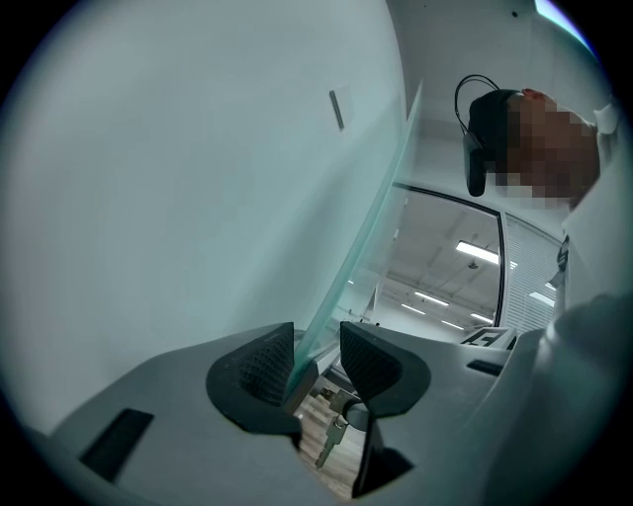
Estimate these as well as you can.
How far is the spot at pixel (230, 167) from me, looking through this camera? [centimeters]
The depth is 13.4 cm.
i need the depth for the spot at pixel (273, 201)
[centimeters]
It's 19.8 cm away.
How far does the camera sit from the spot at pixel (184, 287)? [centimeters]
Somewhere near 13.3 cm.
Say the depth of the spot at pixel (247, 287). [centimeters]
The camera is 21.2 cm from the spot at pixel (247, 287).
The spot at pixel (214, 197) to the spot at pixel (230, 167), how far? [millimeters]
The distance is about 37 mm.
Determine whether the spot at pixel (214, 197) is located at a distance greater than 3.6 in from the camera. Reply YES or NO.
YES
